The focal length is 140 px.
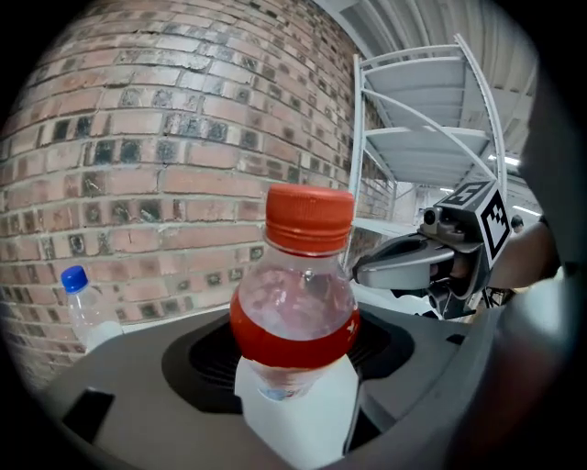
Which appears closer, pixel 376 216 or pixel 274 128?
pixel 274 128

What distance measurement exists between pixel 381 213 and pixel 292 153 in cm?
108.2

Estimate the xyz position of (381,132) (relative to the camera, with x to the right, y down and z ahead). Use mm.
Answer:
(390, -452, 490)

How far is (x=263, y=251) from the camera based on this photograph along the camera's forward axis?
41.1cm

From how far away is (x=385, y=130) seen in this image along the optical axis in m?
0.471

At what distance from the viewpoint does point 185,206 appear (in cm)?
25.2

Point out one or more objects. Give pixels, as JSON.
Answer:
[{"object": "orange-capped bottle", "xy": [295, 302]}]

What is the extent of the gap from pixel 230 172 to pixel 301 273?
0.321 metres

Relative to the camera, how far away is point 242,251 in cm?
36.5

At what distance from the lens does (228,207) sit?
316mm

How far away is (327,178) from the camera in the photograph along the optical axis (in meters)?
0.531

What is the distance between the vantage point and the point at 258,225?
0.380 meters

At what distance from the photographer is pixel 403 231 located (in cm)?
46.0

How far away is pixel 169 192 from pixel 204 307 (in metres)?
0.308

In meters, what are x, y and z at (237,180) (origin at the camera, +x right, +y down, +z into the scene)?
(-0.141, -0.127, 0.314)

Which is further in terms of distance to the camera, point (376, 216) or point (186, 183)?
point (376, 216)

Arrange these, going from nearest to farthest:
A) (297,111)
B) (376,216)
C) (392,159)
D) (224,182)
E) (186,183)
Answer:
(186,183) → (224,182) → (297,111) → (392,159) → (376,216)

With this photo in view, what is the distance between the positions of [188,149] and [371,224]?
644 millimetres
